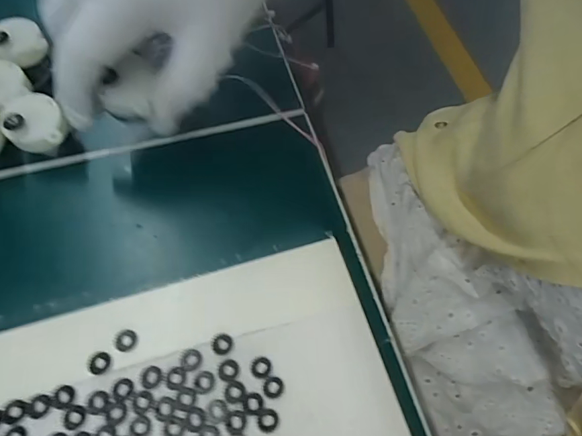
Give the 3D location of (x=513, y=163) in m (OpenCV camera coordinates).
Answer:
(0.120, -0.029, 0.232)

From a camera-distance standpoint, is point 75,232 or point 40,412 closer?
point 40,412

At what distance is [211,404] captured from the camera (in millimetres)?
214

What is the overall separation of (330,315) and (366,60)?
4.164 feet

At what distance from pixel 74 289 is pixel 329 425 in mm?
148

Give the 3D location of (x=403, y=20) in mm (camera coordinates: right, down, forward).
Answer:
(337, -592, 1306)

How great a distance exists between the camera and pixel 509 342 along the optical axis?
324 millimetres

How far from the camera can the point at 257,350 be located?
0.745 ft

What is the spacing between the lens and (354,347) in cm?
22.8

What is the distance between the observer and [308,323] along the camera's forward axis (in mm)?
234

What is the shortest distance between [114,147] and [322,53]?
1.15 meters

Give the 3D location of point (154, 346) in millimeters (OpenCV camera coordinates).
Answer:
(-67, 64, 228)

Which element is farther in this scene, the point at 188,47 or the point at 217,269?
the point at 217,269

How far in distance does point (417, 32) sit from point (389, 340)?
1.31 metres

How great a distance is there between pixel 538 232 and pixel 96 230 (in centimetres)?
24.2

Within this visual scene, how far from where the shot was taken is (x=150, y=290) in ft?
0.79

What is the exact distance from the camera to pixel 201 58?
0.744 feet

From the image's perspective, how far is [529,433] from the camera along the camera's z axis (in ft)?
1.02

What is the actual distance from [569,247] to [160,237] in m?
0.22

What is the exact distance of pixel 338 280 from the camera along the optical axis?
0.802 ft
